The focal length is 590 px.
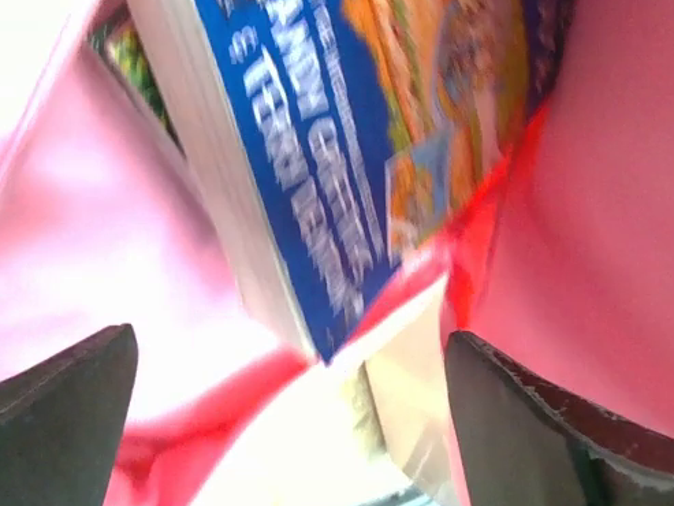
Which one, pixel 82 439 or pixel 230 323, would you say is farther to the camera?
pixel 230 323

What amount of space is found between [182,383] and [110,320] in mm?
51

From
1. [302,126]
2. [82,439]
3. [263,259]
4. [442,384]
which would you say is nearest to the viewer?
[82,439]

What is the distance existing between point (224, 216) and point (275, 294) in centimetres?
2.8

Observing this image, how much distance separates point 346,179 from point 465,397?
7.0 centimetres

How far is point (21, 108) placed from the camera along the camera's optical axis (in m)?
0.105

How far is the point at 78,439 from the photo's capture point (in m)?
0.111

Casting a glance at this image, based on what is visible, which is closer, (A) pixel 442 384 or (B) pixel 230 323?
(B) pixel 230 323

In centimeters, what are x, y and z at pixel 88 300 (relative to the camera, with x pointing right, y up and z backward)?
(-8.5, -1.6, -19.9)

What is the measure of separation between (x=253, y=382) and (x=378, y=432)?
28.3cm

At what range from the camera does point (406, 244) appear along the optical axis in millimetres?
208

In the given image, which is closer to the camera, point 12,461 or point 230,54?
point 12,461

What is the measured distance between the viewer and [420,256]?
220 mm

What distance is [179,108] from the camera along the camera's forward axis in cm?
14.5

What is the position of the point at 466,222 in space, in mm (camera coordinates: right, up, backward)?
(52, 12, -238)

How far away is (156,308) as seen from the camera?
218 millimetres

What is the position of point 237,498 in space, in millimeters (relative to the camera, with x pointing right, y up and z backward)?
(-67, -163, -391)

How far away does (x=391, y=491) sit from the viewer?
0.616 meters

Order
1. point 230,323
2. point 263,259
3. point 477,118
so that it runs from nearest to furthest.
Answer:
point 263,259, point 477,118, point 230,323

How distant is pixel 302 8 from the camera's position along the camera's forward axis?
13.2cm

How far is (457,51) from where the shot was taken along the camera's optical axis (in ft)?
0.607

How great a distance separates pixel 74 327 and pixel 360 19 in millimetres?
137

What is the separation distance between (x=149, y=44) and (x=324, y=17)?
0.041 metres
